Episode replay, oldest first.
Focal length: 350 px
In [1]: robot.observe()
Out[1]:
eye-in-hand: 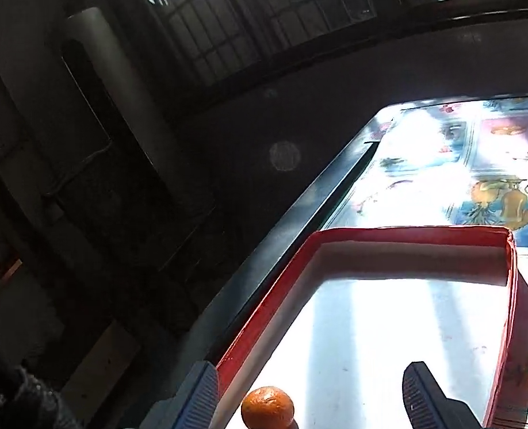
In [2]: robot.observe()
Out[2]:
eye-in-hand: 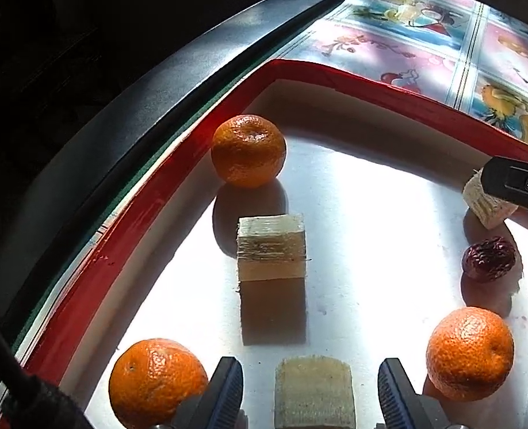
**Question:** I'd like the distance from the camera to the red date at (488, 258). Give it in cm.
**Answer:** About 13.6 centimeters.

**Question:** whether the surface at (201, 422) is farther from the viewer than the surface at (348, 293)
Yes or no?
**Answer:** No.

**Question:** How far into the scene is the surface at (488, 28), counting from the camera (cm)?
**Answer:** About 32.7 centimeters.

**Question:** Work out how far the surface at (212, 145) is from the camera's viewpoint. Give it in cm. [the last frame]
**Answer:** About 16.8 centimeters.

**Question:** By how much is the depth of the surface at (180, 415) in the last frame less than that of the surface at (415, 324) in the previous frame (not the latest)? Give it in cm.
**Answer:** 15.7 centimeters.

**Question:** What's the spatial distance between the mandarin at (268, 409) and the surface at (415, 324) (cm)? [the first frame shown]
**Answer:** About 12.5 centimeters.

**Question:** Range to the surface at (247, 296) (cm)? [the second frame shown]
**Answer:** About 14.8 centimeters.

